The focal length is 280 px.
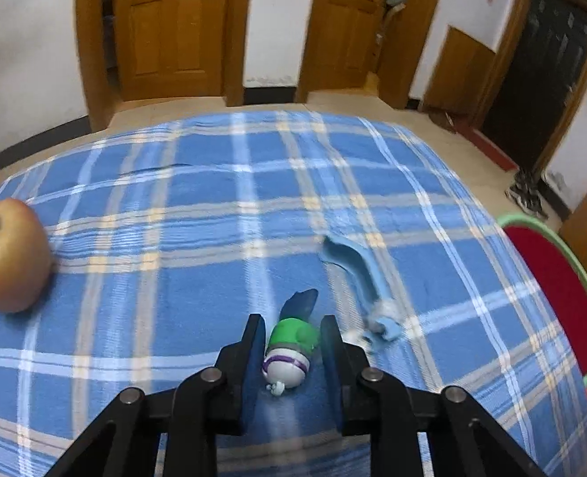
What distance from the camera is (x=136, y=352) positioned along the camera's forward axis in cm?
11.4

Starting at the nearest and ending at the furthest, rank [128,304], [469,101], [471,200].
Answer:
[128,304] → [471,200] → [469,101]

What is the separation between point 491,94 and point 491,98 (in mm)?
42

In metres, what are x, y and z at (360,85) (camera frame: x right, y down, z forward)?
(0.608, -1.407, 2.185)

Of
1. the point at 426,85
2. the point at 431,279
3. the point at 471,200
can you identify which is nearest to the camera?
the point at 431,279

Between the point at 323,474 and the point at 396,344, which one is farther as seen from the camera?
the point at 396,344

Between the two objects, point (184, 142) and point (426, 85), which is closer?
point (184, 142)

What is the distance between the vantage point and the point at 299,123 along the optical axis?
0.274 meters

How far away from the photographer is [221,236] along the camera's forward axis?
17.1 centimetres

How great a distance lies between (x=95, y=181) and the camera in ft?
0.628

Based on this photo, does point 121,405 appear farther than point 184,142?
No

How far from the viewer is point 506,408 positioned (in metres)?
0.109

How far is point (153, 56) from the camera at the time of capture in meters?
1.381

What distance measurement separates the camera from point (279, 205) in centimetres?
19.6

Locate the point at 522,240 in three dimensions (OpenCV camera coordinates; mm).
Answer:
(326, -3, 292)

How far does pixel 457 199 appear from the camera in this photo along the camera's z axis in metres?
0.239

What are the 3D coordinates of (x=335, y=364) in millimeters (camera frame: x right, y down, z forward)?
(14, 41, 83)

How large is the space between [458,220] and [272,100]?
170.9cm

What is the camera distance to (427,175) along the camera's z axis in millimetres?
256

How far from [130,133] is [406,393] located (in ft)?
1.018

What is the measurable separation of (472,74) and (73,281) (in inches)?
113.97

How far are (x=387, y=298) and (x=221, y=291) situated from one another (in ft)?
0.295

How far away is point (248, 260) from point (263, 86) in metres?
1.707
